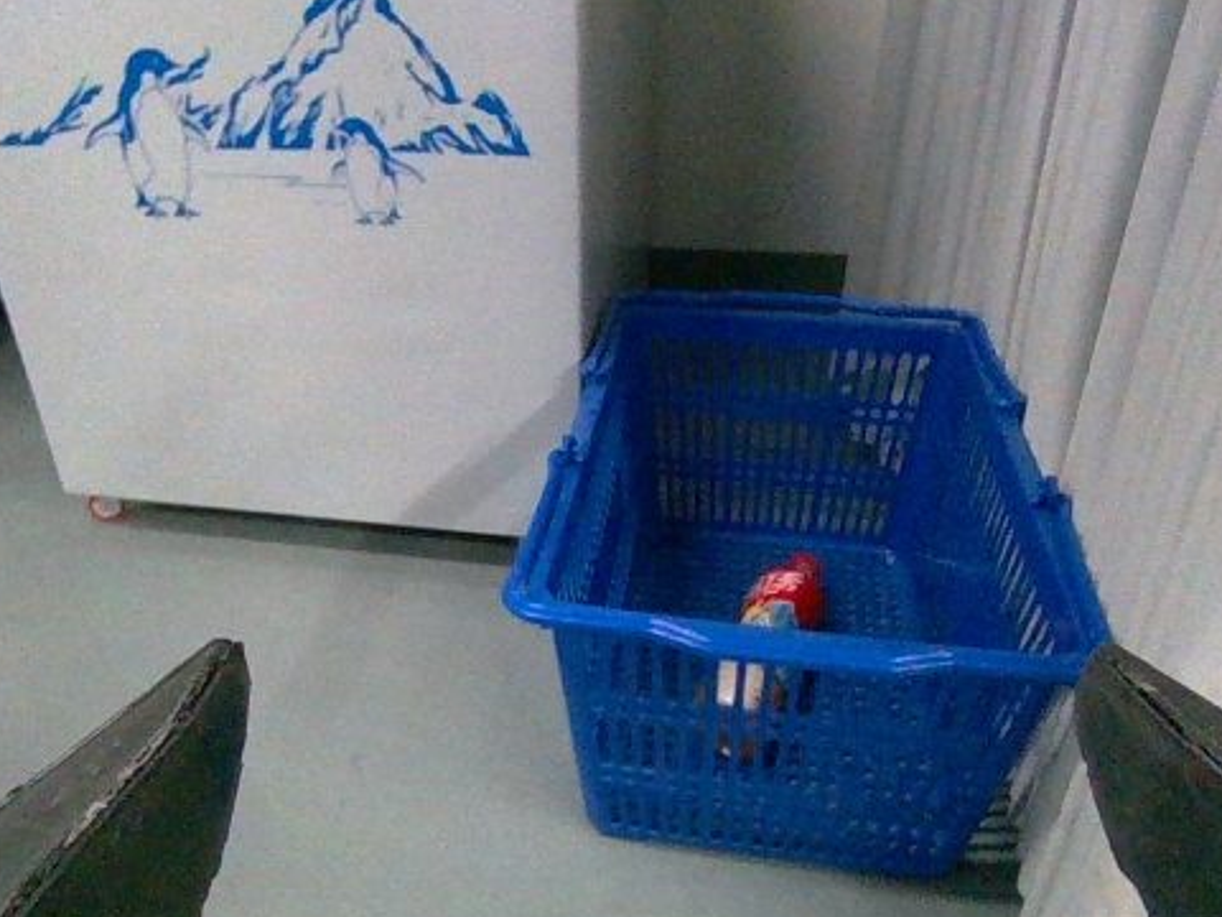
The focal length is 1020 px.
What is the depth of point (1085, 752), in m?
0.100
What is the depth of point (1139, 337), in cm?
53.4
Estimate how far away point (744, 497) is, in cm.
95.5
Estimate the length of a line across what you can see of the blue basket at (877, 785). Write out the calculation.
True span ≈ 32.1 cm
Edge pixels: (525, 534), (1107, 621)
Span in pixels = √((1107 - 525)² + (621 - 534)²) = 588 px
